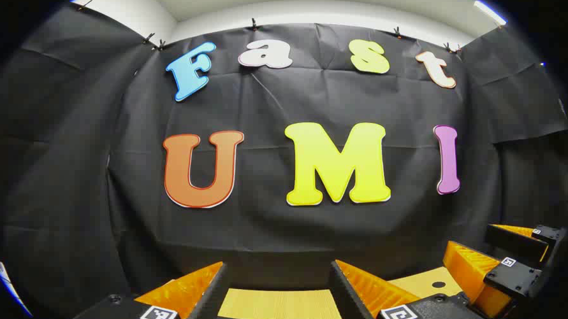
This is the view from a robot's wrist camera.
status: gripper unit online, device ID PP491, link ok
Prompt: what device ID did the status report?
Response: The device ID is PP491.

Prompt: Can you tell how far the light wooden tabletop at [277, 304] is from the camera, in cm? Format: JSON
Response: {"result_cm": 46.3}

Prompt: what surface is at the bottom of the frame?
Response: Light wooden tabletop

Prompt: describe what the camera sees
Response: Colorful cutout letters spelling "Fast UMI" hang on a black cloth backdrop, with orange gripper fingers in the foreground over a light wooden surface.

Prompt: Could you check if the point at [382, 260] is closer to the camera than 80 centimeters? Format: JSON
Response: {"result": true}

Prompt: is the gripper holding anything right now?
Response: No, the fingers are open with nothing between them.

